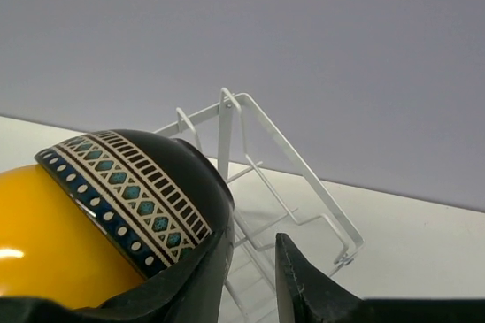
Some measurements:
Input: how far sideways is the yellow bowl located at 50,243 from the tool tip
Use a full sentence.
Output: The horizontal offset in the image from the tool tip to the yellow bowl located at 50,243 is 7.0 cm to the left.
